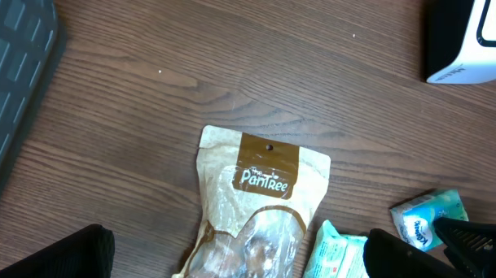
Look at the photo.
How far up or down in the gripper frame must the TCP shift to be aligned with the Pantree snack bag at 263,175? The gripper should go 0.079 metres down.
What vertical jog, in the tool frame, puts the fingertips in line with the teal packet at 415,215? It's 0.130 metres down.
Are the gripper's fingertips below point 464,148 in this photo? Yes.
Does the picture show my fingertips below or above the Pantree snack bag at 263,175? The fingertips appear below the Pantree snack bag at 263,175 in the picture.
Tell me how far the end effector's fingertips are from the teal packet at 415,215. Close to 0.294 metres.
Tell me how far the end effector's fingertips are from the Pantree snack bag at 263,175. Close to 0.190 metres.
